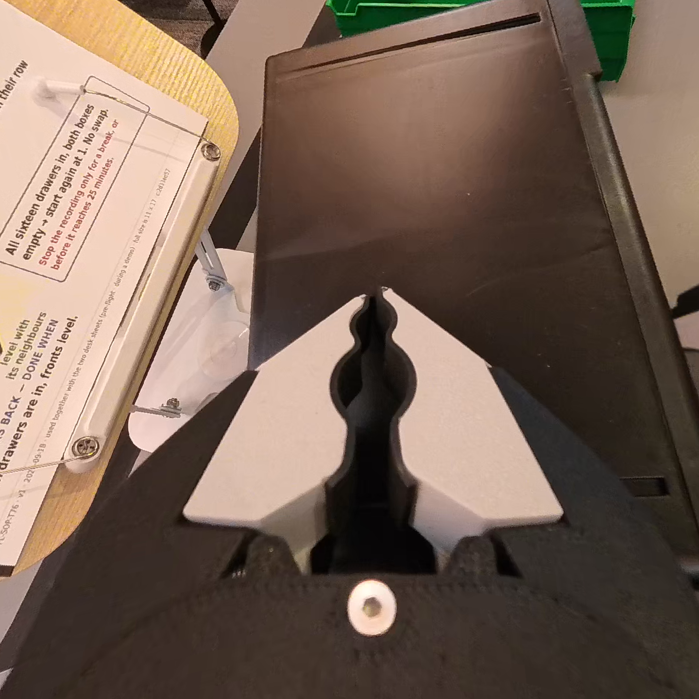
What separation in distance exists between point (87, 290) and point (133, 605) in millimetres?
223

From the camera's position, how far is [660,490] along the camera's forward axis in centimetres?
11.4

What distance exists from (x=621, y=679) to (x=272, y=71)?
0.26 metres

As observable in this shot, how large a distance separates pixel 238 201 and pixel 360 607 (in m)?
0.49

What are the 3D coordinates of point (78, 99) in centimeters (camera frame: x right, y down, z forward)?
(-16.0, -15.0, 23.9)

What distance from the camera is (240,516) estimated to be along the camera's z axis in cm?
6.6

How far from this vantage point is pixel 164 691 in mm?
45

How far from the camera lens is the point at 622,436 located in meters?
0.12

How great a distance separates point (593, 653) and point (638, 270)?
0.13m

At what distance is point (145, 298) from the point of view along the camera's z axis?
231 millimetres

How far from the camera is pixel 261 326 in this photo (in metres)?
0.17

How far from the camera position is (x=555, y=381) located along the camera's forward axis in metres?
0.13

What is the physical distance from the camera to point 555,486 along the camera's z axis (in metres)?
0.07

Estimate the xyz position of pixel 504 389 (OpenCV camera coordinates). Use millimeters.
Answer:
(36, 9, 87)

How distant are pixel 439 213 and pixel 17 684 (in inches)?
6.54

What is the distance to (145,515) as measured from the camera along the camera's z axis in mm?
67

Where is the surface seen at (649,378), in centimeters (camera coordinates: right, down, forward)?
(10.0, 0.9, 12.4)
